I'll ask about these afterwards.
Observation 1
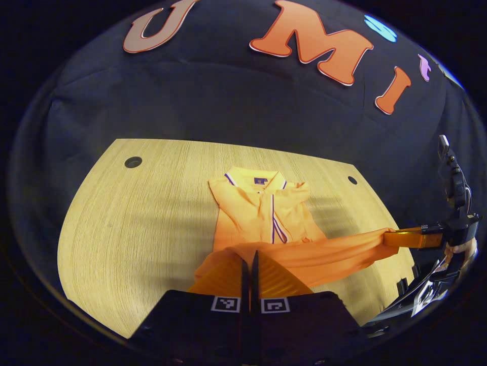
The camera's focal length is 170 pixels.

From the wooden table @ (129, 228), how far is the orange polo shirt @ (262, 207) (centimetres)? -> About 32.0 cm.
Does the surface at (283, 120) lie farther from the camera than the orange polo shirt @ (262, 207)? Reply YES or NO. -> YES
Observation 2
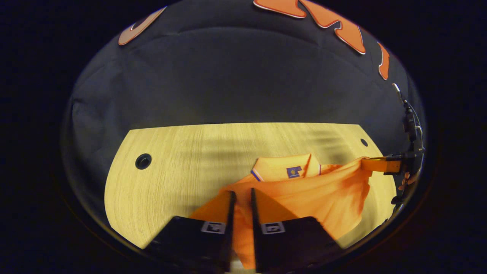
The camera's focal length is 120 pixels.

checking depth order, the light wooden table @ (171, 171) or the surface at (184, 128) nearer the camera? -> The light wooden table @ (171, 171), I think.
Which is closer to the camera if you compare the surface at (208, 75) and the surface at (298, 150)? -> That would be the surface at (208, 75).
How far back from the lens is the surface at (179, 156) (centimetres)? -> That's 28.7 cm.
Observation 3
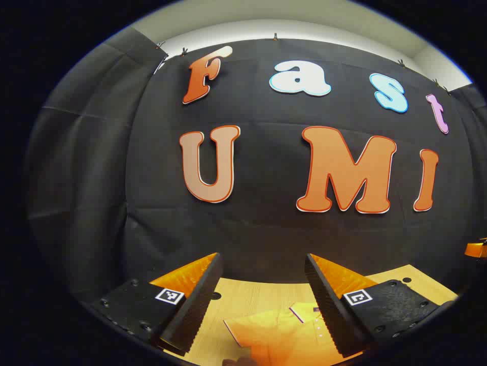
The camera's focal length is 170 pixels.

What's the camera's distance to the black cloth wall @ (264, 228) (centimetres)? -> Roughly 56.6 cm.
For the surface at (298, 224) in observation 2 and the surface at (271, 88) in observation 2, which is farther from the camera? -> That's the surface at (271, 88) in observation 2.
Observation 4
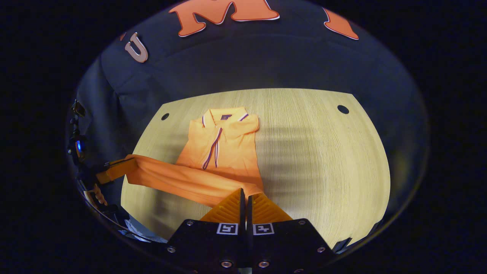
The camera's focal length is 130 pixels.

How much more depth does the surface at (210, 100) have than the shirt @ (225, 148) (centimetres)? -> Approximately 20.8 cm.
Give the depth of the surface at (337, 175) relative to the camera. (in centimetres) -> Estimated at 24.2 cm.
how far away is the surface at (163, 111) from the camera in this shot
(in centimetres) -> About 61.6 cm from the camera.
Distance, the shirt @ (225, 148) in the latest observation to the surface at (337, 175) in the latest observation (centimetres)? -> Approximately 33.4 cm.
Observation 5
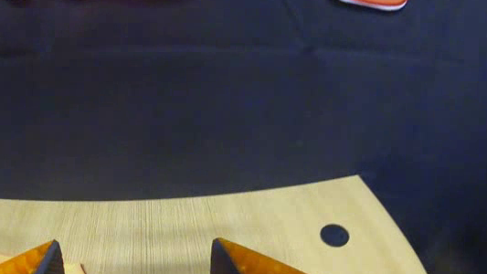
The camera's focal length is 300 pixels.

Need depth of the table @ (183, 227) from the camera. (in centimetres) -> 49.5 cm.
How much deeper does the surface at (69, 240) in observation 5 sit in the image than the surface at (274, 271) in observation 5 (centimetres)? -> The surface at (69, 240) in observation 5 is 28.4 cm farther back.
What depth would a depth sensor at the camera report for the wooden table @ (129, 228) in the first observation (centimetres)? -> I'd say 27.7 cm.
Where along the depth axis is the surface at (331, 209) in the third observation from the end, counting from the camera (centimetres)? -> It's 48.8 cm away.
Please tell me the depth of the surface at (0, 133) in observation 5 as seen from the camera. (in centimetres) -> Depth: 33.5 cm.
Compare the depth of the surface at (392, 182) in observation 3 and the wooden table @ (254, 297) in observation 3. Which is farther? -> the wooden table @ (254, 297) in observation 3
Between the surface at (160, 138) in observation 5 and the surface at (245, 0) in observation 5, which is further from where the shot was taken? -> The surface at (160, 138) in observation 5 is more distant.
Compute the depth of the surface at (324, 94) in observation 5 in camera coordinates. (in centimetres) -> About 46.0 cm from the camera.
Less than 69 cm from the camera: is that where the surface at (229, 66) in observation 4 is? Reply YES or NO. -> YES
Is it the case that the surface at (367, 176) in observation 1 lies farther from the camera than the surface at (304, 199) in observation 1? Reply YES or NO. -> YES
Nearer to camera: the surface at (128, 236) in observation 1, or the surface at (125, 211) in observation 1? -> Closer: the surface at (128, 236) in observation 1
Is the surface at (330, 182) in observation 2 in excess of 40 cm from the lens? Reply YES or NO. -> NO
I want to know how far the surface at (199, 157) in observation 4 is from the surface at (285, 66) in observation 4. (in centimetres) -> Approximately 50.2 cm.
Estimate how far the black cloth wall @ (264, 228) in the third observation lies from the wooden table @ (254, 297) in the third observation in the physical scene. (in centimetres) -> About 32.2 cm, straight-line.
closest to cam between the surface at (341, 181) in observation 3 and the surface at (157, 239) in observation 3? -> The surface at (341, 181) in observation 3, by the look of it.
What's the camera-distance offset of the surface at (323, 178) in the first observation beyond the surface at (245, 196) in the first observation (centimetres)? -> 16.3 cm behind.
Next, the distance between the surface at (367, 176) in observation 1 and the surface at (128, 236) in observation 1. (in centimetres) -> 121.1 cm or so.
